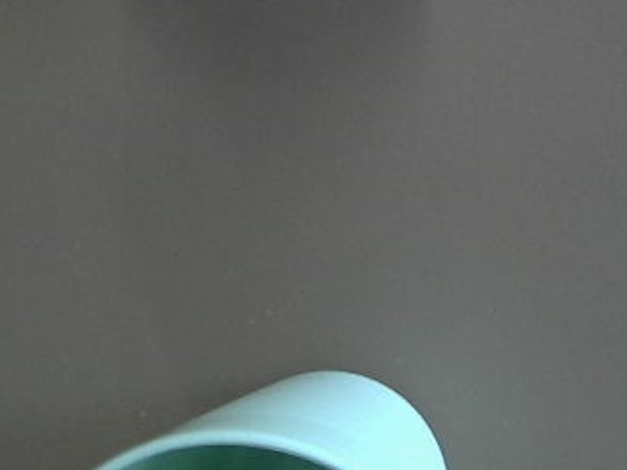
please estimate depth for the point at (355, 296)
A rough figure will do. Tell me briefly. Looks like 22 cm.
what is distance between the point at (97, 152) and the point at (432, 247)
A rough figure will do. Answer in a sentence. I get 9 cm.
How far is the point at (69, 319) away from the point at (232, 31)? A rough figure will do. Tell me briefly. Around 9 cm, point to point.
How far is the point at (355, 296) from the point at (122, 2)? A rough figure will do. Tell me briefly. Just about 10 cm.
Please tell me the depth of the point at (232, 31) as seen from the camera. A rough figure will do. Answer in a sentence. The camera is 22 cm from the point at (232, 31).
